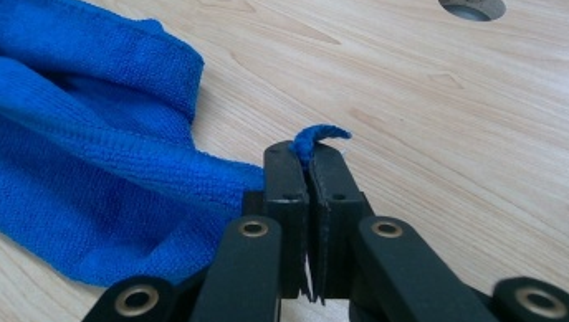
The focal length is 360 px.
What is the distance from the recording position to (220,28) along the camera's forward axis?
10.08 inches

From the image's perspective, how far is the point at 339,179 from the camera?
0.085 m

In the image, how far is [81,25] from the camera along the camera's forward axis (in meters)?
0.179

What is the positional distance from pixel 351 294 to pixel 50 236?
0.143 m

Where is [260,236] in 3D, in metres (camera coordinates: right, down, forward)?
(-0.005, 0.015, 0.070)

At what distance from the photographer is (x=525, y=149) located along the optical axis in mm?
202

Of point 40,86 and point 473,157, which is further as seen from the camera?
point 473,157

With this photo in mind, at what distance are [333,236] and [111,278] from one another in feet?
0.346

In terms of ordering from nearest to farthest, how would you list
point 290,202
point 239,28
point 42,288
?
point 290,202, point 42,288, point 239,28

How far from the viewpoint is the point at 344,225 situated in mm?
77

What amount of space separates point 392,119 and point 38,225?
0.190 metres

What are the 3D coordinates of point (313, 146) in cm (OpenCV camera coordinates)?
(0.8, -0.4, 9.9)

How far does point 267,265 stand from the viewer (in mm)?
62

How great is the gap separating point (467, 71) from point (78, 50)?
23.3cm

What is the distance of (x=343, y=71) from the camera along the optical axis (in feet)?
0.765

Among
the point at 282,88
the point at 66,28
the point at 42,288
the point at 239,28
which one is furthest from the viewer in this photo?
the point at 239,28

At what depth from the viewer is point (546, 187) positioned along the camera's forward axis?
188mm

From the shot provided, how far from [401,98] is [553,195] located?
0.092 metres

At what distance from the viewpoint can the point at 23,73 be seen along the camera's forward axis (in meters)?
0.160

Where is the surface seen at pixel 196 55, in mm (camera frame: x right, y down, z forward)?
(-49, -58, 192)

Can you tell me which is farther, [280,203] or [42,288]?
[42,288]

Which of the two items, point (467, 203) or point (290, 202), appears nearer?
point (290, 202)

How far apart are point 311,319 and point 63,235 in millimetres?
115
